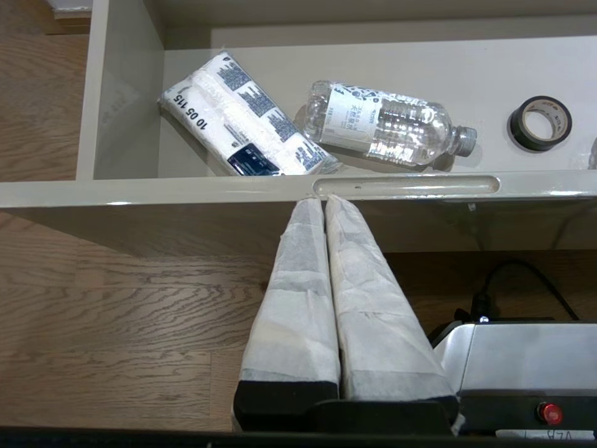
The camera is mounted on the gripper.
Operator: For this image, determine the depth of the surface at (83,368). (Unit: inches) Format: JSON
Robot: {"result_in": 32.5}
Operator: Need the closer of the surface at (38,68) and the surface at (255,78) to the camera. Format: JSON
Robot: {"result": "surface at (255,78)"}
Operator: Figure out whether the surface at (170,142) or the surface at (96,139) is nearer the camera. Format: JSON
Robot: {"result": "surface at (96,139)"}
